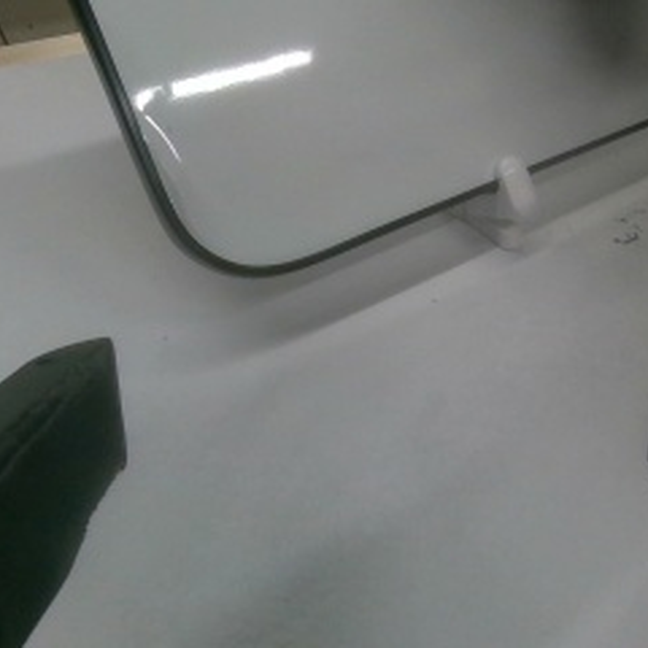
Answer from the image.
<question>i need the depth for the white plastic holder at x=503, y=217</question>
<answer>~22.4 cm.</answer>
